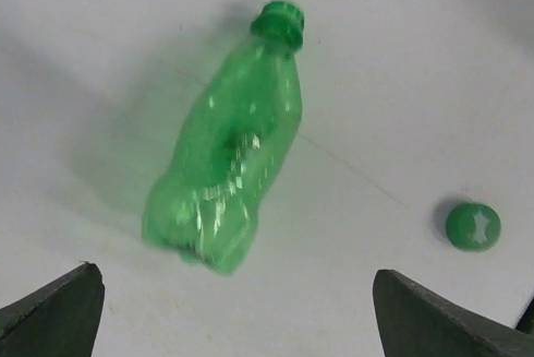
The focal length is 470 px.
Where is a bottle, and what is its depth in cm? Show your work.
Position in the image: (240, 127)
Edge pixels: (184, 257), (292, 3)
Size in the image = sqrt((292 - 184)^2 + (257 - 3)^2) = 276 px
Real size: about 15.6 cm
Depth = focal length * real size / size in the image = 470 * 15.6 / 276 = 26.6 cm
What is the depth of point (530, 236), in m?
0.290
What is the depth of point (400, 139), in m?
0.290
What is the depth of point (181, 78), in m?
0.290
